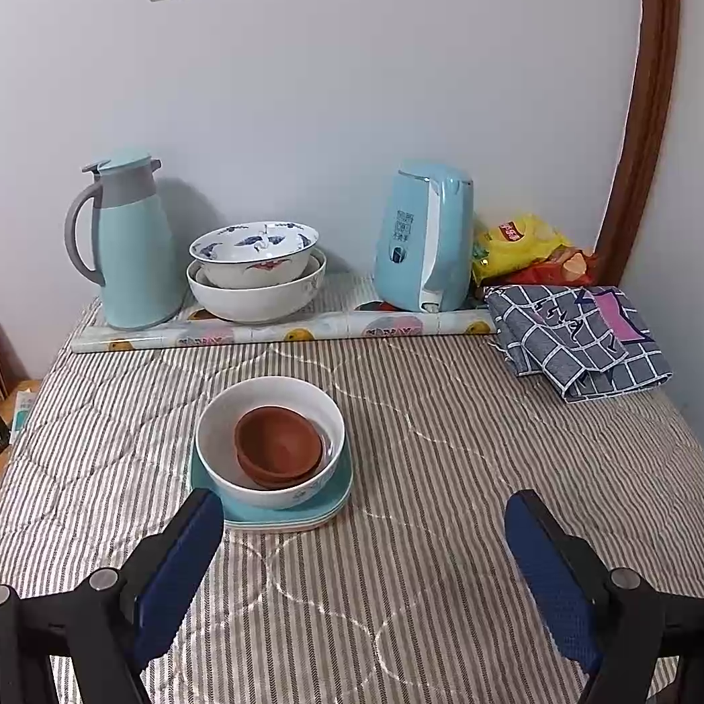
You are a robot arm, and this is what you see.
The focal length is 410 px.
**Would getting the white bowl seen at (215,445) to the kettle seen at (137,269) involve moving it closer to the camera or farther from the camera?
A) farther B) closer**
A

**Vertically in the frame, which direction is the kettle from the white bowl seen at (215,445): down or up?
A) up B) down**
A

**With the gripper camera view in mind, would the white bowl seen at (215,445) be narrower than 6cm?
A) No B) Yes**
A

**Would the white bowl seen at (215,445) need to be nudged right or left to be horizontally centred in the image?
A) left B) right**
B

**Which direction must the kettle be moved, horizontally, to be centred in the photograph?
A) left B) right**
B

